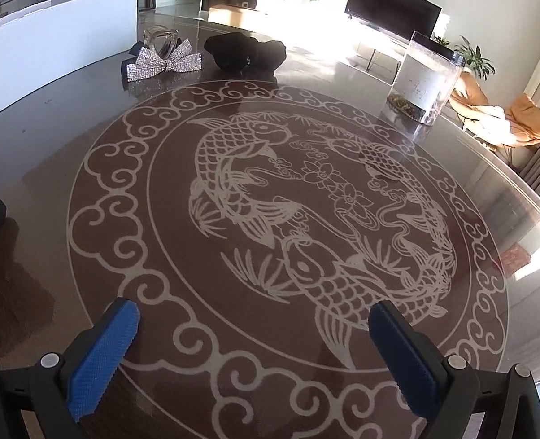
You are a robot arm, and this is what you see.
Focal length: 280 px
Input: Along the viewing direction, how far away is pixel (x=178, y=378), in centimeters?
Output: The distance between the lens and pixel (x=178, y=378) is 9.9 centimeters.
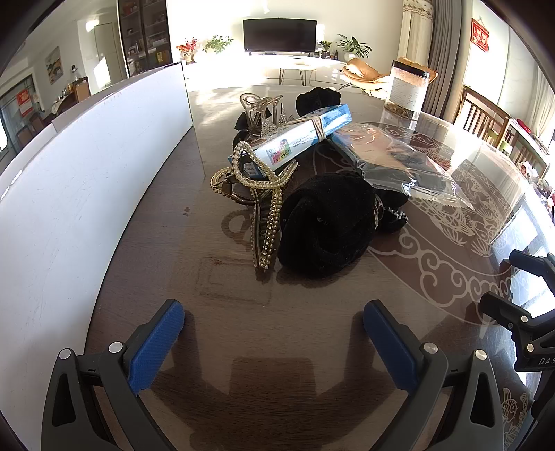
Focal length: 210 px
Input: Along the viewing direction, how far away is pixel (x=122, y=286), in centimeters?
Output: The distance between the lens and pixel (x=122, y=286) is 12.5 centimeters.
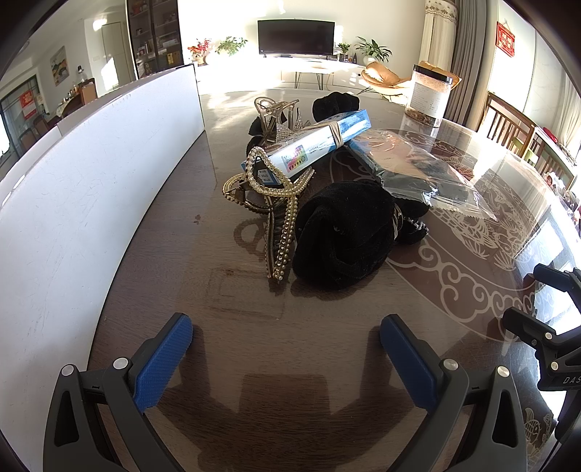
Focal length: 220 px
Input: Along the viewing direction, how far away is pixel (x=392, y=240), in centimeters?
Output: The distance between the lens and pixel (x=392, y=240) is 12.2 centimeters.
